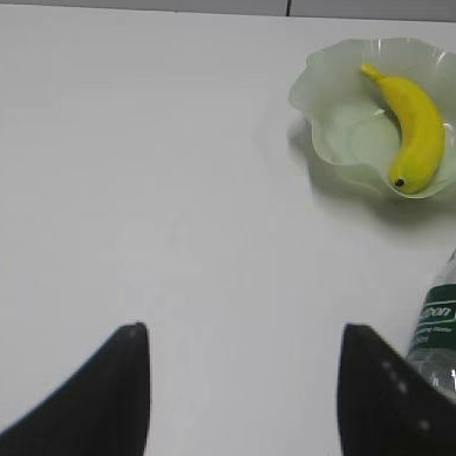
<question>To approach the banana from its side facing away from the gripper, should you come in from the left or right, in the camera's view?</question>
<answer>right</answer>
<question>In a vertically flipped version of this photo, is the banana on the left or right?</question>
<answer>right</answer>
